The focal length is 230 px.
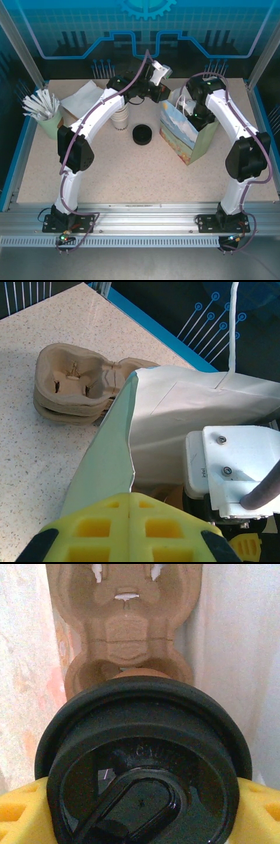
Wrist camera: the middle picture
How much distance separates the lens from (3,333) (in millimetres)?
405

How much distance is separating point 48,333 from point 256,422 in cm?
41.7

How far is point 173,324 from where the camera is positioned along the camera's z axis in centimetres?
59.7

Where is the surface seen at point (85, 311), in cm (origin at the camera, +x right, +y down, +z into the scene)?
(-12.6, -25.4, 51.5)

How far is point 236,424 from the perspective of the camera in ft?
0.647

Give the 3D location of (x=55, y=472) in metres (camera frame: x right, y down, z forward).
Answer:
(-0.126, 0.076, 0.330)

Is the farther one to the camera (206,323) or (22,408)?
(206,323)

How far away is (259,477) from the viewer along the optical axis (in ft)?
0.433

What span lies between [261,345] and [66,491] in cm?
50.8

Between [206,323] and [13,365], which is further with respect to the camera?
[206,323]

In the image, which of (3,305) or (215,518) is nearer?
(215,518)

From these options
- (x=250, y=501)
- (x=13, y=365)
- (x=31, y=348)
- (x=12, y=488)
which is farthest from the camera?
(x=31, y=348)

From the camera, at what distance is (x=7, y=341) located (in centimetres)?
40.1

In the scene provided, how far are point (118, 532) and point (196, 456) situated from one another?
0.293 ft

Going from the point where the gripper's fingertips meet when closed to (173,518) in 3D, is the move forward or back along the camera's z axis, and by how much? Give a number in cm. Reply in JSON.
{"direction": "back", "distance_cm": 2.3}

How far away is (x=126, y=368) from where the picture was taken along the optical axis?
36.3 cm

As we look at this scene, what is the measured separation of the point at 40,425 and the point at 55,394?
0.316 ft

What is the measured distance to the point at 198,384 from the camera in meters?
0.157

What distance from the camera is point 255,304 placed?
1.570 ft

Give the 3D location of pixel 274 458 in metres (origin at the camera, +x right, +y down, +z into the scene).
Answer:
(0.079, 0.022, 0.138)

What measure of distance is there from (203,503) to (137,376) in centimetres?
8.6

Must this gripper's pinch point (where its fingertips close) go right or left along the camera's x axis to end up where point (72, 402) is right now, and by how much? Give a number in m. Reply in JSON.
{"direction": "left", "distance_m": 0.083}

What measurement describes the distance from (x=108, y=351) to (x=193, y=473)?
15.95 inches

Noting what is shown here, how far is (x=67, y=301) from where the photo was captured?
510 millimetres

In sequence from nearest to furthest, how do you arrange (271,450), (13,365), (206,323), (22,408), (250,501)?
1. (250,501)
2. (271,450)
3. (22,408)
4. (13,365)
5. (206,323)

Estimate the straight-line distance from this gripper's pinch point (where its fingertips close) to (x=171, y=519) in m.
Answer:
0.027

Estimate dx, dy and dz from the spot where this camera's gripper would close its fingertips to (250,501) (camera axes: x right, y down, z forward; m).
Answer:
(0.060, 0.005, 0.023)
